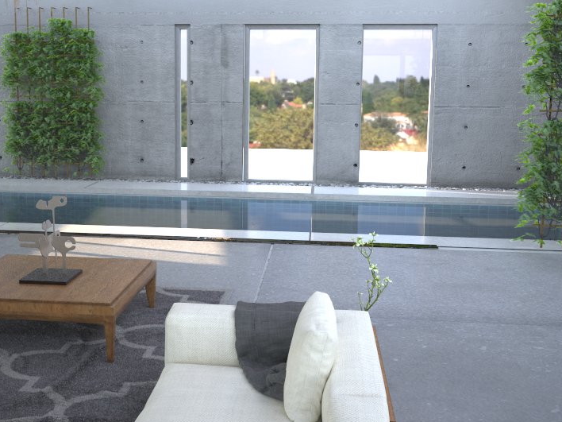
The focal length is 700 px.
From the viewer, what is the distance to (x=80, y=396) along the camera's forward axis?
139 inches

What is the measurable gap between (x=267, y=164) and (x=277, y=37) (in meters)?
1.99

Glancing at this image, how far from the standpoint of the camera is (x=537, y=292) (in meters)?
5.58

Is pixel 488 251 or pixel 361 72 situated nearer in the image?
pixel 488 251

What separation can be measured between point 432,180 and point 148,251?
19.0 ft

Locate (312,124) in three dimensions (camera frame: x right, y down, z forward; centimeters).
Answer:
(49, -136, 1109)

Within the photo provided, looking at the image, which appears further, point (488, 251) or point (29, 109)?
point (29, 109)

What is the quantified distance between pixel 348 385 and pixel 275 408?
0.40m

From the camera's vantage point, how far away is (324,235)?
747 centimetres

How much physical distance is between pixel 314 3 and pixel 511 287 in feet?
20.9

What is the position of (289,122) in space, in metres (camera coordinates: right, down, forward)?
(0.13, -1.39, 11.11)

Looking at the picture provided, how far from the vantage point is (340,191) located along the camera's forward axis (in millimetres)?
10491

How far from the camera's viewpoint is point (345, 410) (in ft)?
7.64

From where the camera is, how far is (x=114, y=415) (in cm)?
334

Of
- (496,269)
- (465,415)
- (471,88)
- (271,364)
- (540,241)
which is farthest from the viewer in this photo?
(471,88)

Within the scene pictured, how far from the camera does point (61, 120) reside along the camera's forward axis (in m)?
11.0

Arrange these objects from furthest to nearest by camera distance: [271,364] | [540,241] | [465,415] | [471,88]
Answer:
[471,88]
[540,241]
[465,415]
[271,364]

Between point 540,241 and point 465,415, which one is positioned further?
point 540,241

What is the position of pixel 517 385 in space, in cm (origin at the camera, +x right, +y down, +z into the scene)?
(125, 92, 387)

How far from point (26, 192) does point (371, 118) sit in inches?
211

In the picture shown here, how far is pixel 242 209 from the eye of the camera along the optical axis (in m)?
9.25

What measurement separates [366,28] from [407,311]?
6.71m

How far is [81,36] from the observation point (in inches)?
421
